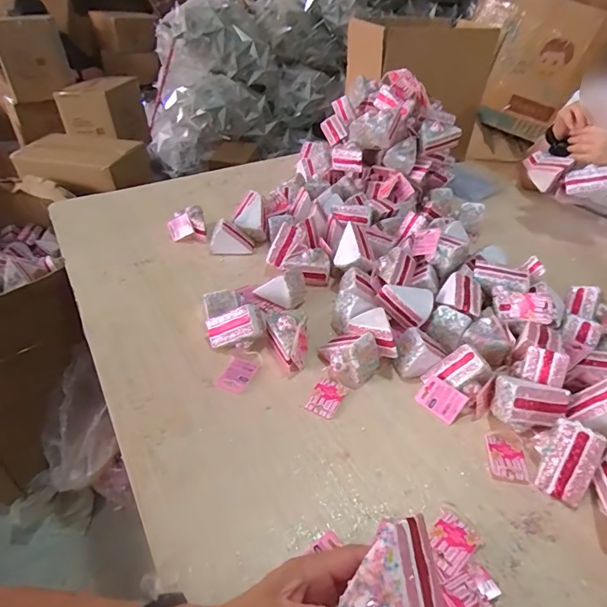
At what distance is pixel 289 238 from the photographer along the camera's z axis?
84.1 centimetres

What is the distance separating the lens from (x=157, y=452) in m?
0.558

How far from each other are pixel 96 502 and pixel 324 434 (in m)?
1.058

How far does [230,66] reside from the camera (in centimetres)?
254.3

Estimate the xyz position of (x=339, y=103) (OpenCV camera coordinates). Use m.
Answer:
(0.096, -0.534, 1.108)

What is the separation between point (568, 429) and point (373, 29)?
1.129 metres

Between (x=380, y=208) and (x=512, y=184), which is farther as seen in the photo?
(x=512, y=184)

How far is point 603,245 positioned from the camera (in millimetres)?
1035

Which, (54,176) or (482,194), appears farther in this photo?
(54,176)

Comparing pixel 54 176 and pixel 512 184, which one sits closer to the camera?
pixel 512 184

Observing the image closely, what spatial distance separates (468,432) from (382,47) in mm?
1075

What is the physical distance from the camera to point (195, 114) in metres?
2.627

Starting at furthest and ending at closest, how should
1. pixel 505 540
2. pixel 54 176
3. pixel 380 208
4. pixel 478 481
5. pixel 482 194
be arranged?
pixel 54 176
pixel 482 194
pixel 380 208
pixel 478 481
pixel 505 540

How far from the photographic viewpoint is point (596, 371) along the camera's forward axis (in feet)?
1.938

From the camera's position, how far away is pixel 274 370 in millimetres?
669

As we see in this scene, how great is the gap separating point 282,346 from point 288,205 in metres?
0.479

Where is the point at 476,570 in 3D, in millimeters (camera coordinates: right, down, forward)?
(183, 282, 437)

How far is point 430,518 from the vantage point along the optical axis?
1.591 feet

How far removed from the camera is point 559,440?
0.516 metres

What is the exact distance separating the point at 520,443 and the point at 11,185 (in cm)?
190.5

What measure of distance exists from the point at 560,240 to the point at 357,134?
0.579 m

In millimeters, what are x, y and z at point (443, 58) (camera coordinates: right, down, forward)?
(414, -727, 1229)

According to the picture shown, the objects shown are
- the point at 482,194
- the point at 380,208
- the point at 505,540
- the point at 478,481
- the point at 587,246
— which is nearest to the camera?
the point at 505,540
